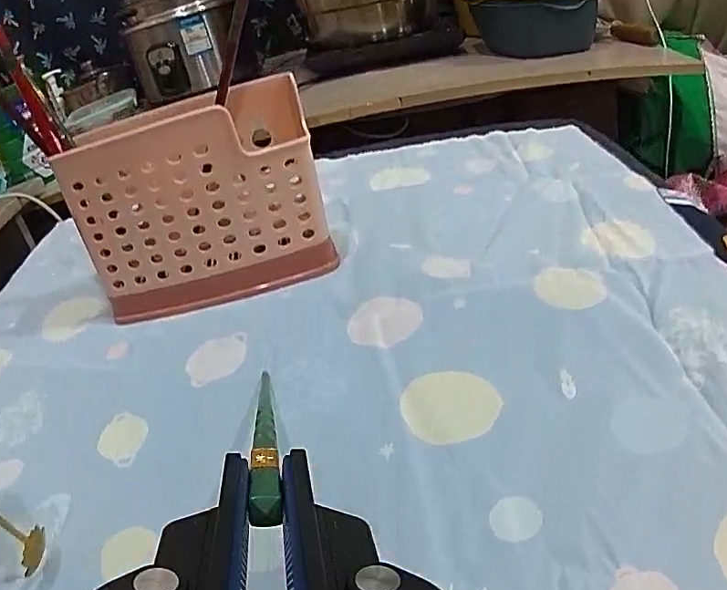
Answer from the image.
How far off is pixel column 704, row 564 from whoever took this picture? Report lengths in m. 0.188 metres
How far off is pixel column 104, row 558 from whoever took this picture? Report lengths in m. 0.239 metres
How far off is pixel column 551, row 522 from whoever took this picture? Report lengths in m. 0.223 metres
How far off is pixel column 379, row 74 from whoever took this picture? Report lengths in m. 0.891 metres
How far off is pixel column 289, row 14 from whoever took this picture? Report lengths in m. 1.220 metres
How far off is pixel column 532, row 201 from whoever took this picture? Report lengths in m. 0.470 metres
